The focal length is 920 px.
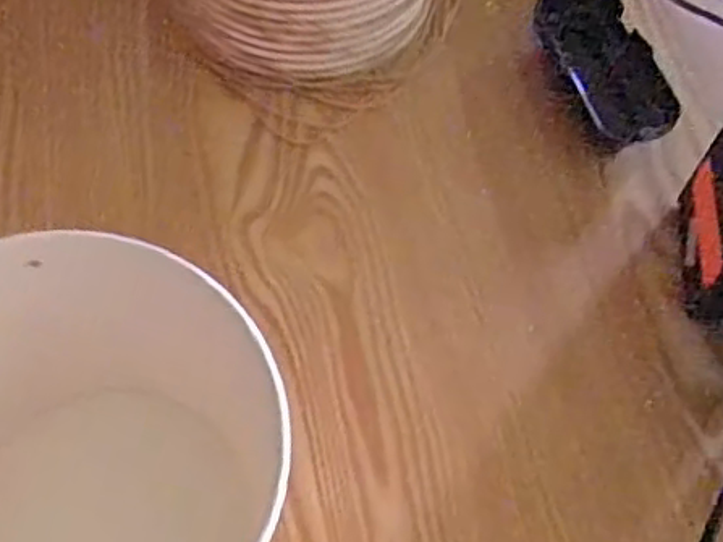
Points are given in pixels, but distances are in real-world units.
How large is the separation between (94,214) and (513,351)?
0.782ft

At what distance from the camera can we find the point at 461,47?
22.30 inches

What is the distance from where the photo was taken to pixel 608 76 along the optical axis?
548 mm

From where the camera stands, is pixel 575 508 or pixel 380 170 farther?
pixel 380 170

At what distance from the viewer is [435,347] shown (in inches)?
18.78

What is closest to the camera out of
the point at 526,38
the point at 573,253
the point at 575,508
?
the point at 575,508

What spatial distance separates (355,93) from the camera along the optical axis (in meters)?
0.547

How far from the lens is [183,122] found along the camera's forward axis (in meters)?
0.534

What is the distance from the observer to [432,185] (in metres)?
0.524

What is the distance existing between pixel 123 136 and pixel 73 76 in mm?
54

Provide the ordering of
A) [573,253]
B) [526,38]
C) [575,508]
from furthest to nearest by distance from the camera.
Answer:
[526,38]
[573,253]
[575,508]

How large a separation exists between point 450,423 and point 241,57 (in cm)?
24.0

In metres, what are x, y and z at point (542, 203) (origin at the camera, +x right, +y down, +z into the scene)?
(0.102, -0.038, 0.523)

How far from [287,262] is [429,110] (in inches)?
5.13

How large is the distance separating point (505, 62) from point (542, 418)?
0.224 meters

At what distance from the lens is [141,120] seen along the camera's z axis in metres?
0.534

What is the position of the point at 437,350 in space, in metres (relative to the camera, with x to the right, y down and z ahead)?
(0.039, 0.041, 0.476)

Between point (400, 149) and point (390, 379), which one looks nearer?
point (390, 379)

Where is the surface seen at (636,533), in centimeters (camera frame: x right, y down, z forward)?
(13.1, 12.5, 43.9)

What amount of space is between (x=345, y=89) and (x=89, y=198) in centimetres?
16.2

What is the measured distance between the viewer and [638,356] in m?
0.480

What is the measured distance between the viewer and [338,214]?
50.9 cm

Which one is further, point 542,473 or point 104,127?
point 104,127
